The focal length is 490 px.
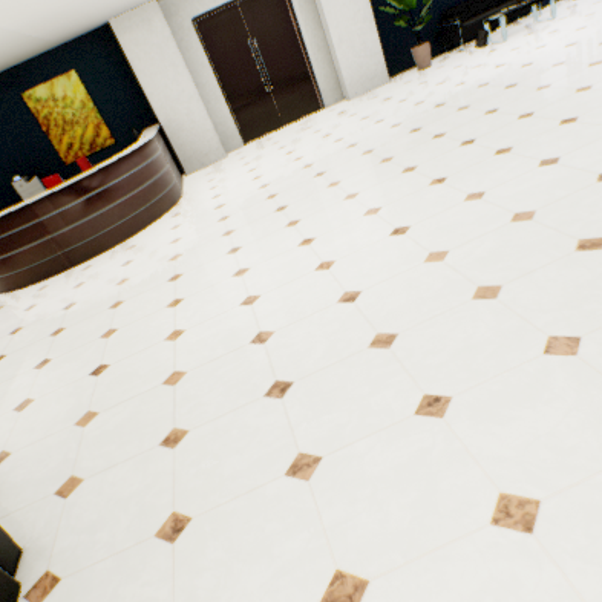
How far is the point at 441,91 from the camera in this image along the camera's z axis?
883 cm

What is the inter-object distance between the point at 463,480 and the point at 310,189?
5.30 m

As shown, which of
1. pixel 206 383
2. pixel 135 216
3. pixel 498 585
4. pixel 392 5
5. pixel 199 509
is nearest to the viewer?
pixel 498 585

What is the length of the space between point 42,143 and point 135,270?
6.11 metres

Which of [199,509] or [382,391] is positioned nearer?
[199,509]

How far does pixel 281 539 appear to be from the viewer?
2129mm

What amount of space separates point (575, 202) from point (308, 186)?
383 centimetres

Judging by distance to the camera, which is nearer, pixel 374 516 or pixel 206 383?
pixel 374 516

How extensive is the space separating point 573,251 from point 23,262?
7.81m

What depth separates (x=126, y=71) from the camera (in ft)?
35.7

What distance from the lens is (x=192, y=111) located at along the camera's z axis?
11.0 m

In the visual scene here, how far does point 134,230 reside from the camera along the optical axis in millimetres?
8431

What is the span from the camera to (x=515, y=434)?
215cm

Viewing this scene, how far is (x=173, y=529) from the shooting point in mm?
2436

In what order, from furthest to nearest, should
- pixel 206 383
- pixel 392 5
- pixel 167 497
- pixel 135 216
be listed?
pixel 392 5, pixel 135 216, pixel 206 383, pixel 167 497

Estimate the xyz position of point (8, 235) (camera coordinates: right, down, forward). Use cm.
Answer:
(-445, -94, 783)

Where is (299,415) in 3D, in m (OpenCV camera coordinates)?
(-0.01, 0.69, 2.84)

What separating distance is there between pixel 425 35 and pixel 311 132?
4.06 m

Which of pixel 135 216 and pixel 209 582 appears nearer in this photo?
pixel 209 582

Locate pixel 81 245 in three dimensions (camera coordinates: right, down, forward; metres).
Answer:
(-3.46, -0.81, 8.08)

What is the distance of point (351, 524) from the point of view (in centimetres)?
206

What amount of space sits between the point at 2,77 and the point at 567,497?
12189 mm

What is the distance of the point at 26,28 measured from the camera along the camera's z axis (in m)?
7.53
